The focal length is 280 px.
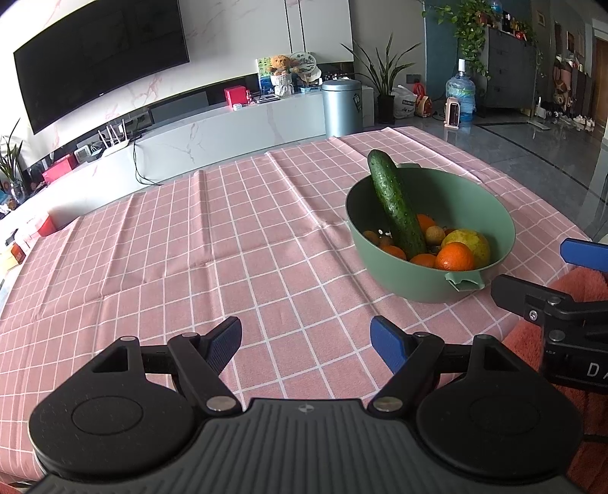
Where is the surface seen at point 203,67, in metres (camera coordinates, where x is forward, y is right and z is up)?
(1.499, -0.677, 1.236)

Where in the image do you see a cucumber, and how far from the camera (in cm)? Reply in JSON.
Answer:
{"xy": [395, 201], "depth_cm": 31.4}

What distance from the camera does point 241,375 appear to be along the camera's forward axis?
0.831ft

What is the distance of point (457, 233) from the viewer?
281mm

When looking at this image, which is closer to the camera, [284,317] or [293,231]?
[284,317]

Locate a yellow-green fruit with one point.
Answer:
[469,241]

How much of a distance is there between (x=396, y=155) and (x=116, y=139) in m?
1.826

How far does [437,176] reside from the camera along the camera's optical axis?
348 mm

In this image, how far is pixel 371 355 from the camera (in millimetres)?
256

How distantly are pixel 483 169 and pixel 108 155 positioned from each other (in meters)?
1.901

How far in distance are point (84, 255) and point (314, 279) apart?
463mm

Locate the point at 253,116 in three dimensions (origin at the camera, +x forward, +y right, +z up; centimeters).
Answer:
(161.9, -33.1, 86.8)

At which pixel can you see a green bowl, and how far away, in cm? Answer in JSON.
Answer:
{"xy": [384, 274], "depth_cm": 27.0}

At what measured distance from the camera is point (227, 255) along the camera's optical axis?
0.384 m

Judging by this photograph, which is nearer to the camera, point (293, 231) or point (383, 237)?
point (383, 237)

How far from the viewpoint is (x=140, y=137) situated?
149.5cm

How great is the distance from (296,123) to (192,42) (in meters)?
0.929

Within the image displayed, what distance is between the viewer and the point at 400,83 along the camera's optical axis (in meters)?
2.056

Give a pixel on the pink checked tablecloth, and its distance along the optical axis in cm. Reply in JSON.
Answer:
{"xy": [189, 247], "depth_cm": 40.8}

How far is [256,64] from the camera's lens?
161.6cm

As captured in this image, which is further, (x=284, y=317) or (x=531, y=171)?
(x=531, y=171)
